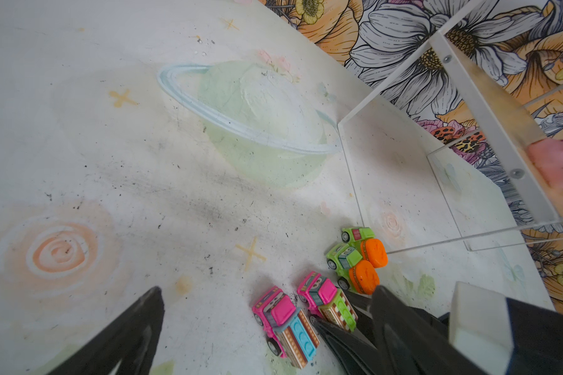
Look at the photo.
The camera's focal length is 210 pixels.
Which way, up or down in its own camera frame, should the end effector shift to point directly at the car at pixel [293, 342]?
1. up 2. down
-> 2
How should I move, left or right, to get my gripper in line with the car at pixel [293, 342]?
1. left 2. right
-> 2
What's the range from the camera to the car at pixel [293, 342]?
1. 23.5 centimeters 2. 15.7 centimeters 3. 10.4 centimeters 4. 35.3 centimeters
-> 2
